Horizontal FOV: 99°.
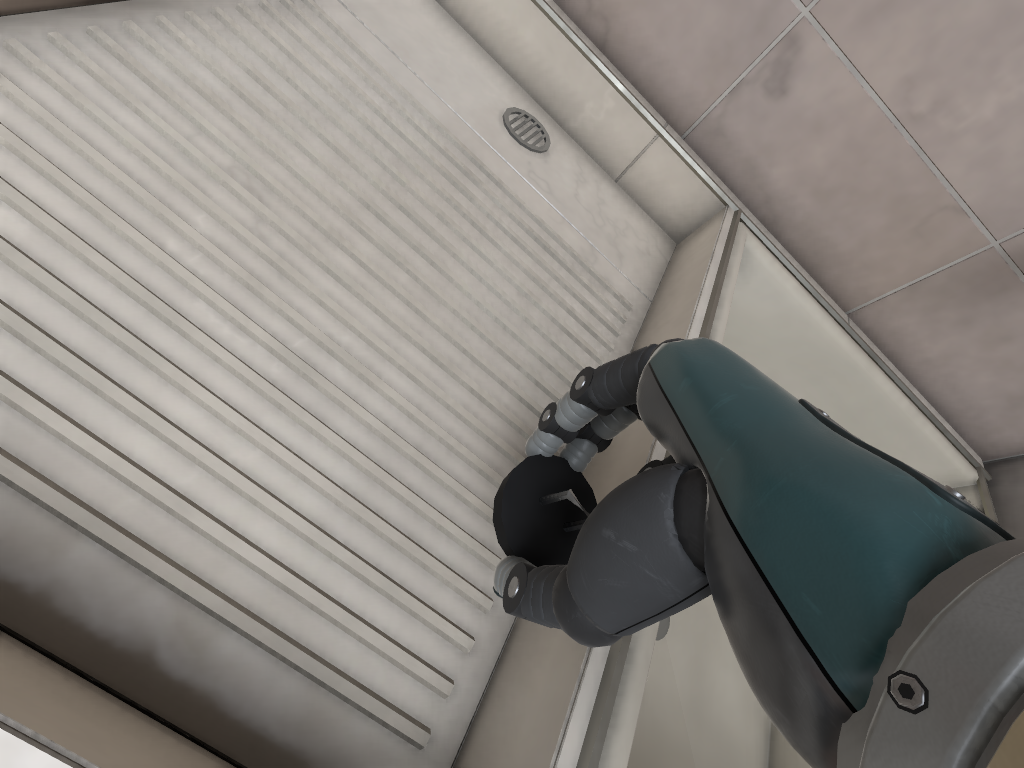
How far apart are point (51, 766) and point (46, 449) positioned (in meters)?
0.129

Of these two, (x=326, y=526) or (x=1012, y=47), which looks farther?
(x=1012, y=47)

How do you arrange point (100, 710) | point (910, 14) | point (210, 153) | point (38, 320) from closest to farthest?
point (100, 710) → point (38, 320) → point (210, 153) → point (910, 14)

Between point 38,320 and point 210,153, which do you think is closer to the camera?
point 38,320

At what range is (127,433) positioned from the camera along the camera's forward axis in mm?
199

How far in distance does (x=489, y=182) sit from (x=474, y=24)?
0.227 m

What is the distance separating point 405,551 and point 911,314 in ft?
2.057

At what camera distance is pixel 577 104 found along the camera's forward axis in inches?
19.34

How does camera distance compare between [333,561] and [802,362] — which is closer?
[333,561]

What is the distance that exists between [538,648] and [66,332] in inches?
10.73

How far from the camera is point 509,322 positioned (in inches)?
13.48

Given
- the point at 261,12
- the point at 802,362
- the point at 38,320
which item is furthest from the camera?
the point at 802,362

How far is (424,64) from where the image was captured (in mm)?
425

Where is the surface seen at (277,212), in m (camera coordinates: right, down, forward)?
(-0.152, -0.111, 0.281)

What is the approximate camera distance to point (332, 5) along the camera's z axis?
15.35 inches

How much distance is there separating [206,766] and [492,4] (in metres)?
0.629

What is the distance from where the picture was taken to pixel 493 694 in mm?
226

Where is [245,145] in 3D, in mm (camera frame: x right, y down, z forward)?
(-177, -158, 289)

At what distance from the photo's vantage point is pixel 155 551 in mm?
187

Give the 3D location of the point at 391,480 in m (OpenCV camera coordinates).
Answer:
(-0.069, 0.055, 0.247)

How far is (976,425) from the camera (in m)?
0.571

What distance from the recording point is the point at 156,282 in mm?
229
